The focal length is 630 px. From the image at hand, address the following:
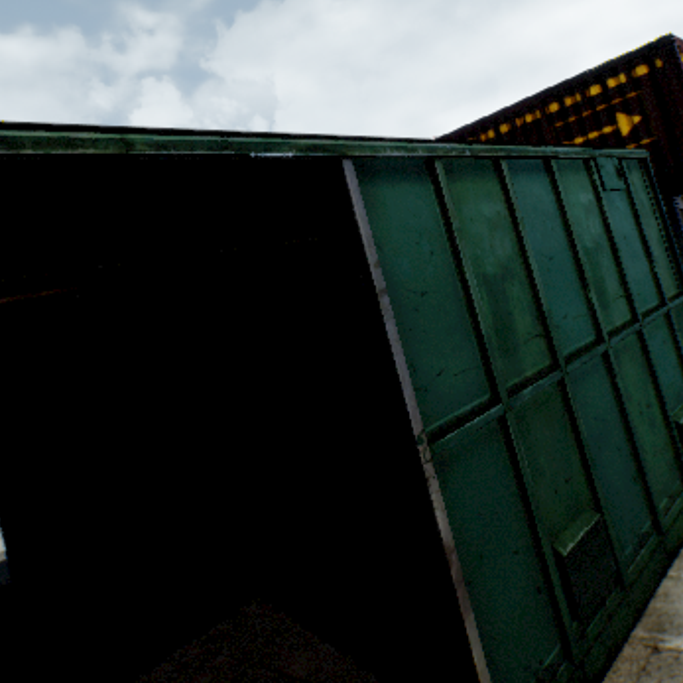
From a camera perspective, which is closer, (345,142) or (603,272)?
(345,142)

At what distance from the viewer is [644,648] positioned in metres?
4.53

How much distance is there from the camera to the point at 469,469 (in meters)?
3.62

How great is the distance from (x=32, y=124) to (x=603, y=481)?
4335 mm

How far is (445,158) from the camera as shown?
3987mm

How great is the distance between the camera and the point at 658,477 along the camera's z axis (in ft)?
18.0

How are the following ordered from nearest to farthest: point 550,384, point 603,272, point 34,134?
1. point 34,134
2. point 550,384
3. point 603,272

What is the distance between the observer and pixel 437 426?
11.4 ft

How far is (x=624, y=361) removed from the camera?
5.46m

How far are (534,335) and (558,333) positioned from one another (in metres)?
0.36

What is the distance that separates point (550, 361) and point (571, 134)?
9840 mm

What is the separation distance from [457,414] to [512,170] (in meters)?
2.07

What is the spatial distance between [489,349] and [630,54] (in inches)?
416

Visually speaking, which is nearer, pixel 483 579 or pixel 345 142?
pixel 345 142

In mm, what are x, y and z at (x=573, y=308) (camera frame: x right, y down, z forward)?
(1810, -301, 4937)

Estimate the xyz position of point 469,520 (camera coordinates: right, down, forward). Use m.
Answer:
(0.68, 0.91, 3.55)

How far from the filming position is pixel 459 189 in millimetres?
4040

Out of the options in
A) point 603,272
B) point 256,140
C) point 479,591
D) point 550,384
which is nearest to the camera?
point 256,140

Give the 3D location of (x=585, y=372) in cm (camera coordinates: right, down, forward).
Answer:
(185, 19, 487)

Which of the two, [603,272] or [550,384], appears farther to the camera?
[603,272]

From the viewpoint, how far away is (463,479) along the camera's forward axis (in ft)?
11.7

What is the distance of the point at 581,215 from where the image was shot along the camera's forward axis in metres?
5.39

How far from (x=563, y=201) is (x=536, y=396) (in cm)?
177
